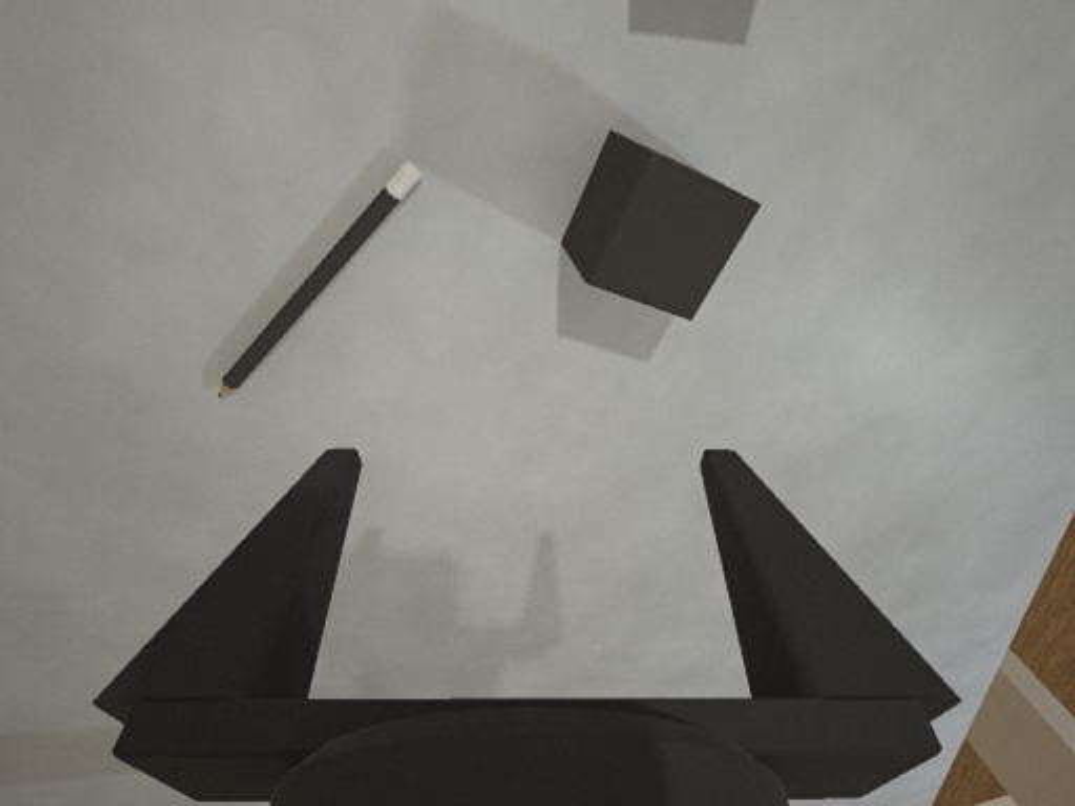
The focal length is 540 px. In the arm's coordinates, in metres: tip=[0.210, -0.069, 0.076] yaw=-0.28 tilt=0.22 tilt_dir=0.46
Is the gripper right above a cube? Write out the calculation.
Cube: at (654, 227)
Where the gripper would land: (474, 229)
Gap right in the picture ≈ 0.059 m
Gap up in the picture ≈ 0.013 m
Picture right, in the arm's axes = (cos(yaw), sin(yaw)) = (cos(-0.28), sin(-0.28)) = (0.961, -0.276)
Picture up, in the arm's axes = (-sin(yaw), cos(yaw)) = (0.276, 0.961)
Move = gap right × picture right + gap up × picture up = 0.059 × (0.961, -0.276) + 0.013 × (0.276, 0.961) = (0.060, -0.004) m
Target = tip + move = (0.210, -0.069) + (0.060, -0.004) = (0.270, -0.073) m
Length of the move = √(0.060² + (-0.004)²) = 0.060 m
Lined up (within 0.02 m)? 0.060 ≥ 0.02, so no
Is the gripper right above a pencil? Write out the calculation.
Pencil: at (322, 276)
Where the gripper would land: (474, 229)
Gap right in the picture ≈ -0.063 m
Gap up in the picture ≈ -0.013 m
Picture right, in the arm's axes = (cos(yaw), sin(yaw)) = (cos(-0.28), sin(-0.28)) = (0.961, -0.276)
Picture up, in the arm's axes = (-sin(yaw), cos(yaw)) = (0.276, 0.961)
Move = gap right × picture right + gap up × picture up = -0.063 × (0.961, -0.276) + (-0.013) × (0.276, 0.961) = (-0.064, 0.005) m
Target = tip + move = (0.210, -0.069) + (-0.064, 0.005) = (0.146, -0.064) m
Length of the move = √((-0.064)² + 0.005²) = 0.064 m
Lined up (within 0.02 m)? 0.064 ≥ 0.02, so no
